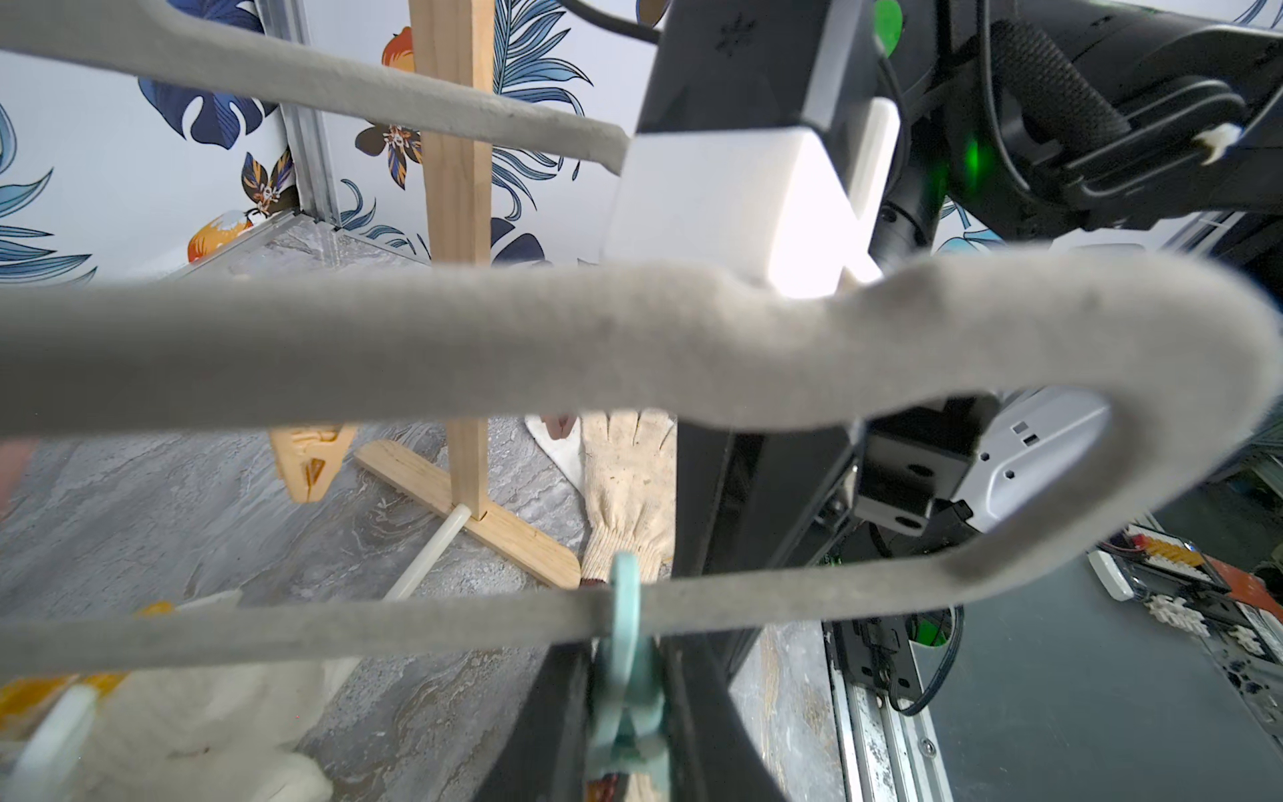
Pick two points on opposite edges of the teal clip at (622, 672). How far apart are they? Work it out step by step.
Real size ≈ 1.2 cm
Edge pixels: (593, 672), (659, 672)
Size in pixels = 659 − 593 = 66 px
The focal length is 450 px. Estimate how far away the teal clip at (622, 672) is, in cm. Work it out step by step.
Depth = focal length × real size / size in pixels = 450 × 1.2 / 66 = 8.2 cm
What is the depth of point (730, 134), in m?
0.073
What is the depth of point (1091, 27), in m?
0.150
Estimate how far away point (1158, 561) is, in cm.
58.3
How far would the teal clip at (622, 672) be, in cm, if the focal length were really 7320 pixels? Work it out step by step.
Depth = focal length × real size / size in pixels = 7320 × 1.2 / 66 = 133.1 cm
